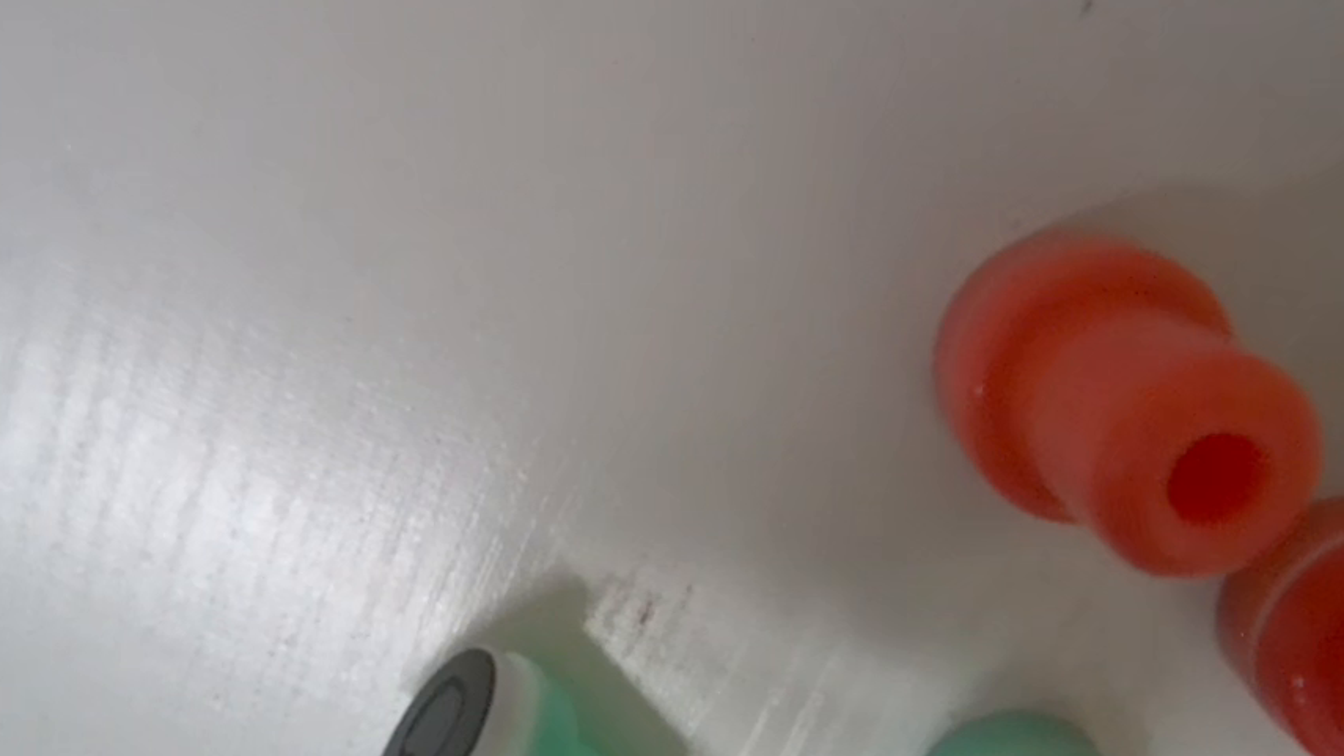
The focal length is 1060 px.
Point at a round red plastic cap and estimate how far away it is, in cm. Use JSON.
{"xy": [1115, 414], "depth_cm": 9.0}
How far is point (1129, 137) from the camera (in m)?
0.109
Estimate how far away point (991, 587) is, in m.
0.128
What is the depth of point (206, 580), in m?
0.131
